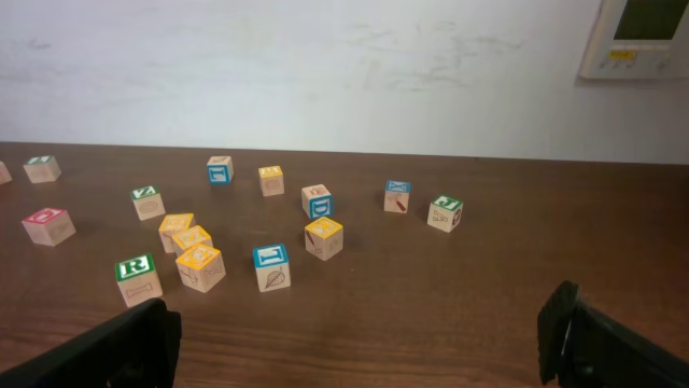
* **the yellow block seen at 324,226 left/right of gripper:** left
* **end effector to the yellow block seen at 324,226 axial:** 0.25 meters
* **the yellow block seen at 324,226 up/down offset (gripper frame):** down by 0.12 meters
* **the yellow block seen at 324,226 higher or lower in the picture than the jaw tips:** higher
